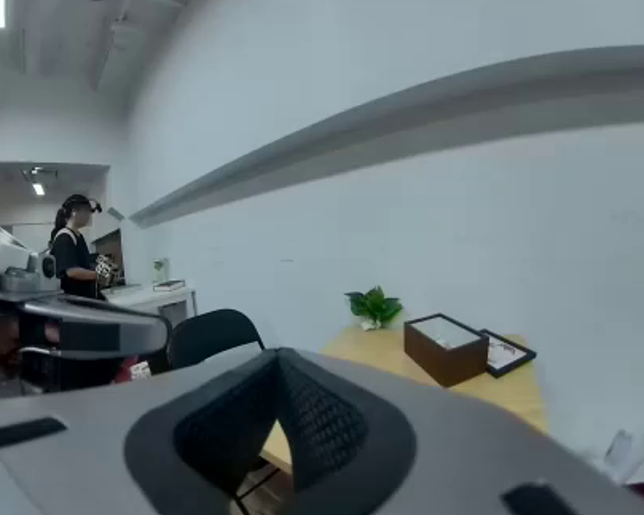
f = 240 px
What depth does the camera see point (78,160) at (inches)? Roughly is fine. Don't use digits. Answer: Seventy inches
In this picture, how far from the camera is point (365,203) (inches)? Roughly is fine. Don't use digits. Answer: Thirty-five inches
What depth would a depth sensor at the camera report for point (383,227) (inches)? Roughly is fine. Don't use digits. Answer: Thirty-four inches
